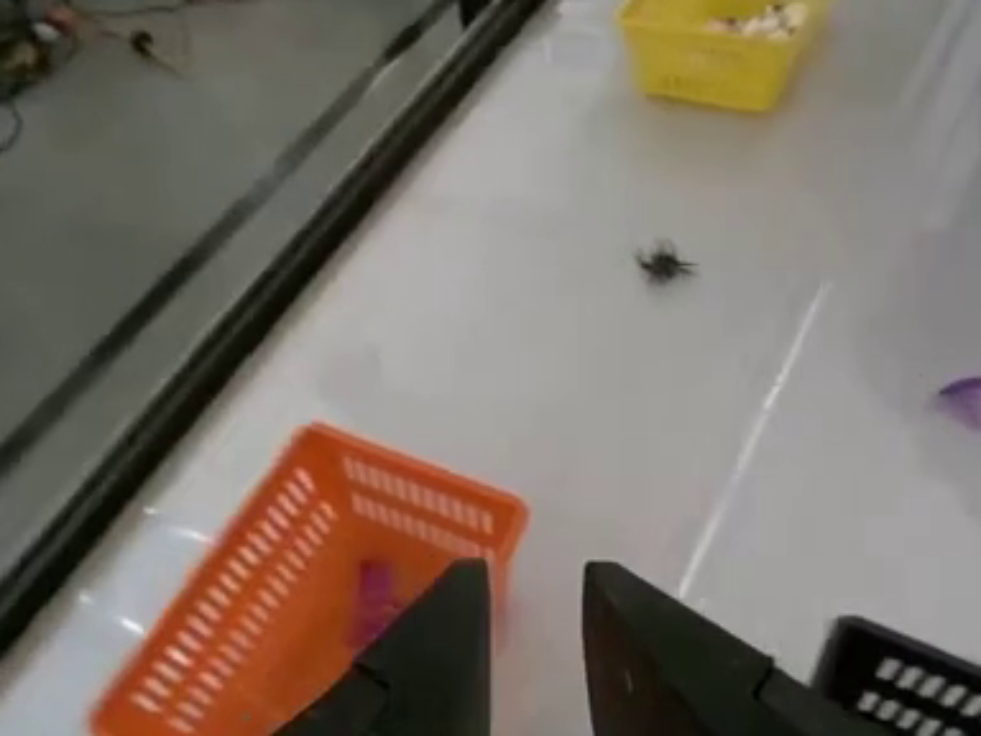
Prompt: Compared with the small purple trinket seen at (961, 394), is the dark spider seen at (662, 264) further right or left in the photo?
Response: left

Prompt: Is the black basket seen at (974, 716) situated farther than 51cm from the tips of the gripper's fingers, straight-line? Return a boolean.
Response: false

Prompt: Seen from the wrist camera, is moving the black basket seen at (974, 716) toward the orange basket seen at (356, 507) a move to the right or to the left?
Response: left

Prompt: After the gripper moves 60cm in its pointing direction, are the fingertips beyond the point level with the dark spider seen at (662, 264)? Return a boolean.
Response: true

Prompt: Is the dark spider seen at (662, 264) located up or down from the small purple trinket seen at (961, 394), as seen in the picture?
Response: up

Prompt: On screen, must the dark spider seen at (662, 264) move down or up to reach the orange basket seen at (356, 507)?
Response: down

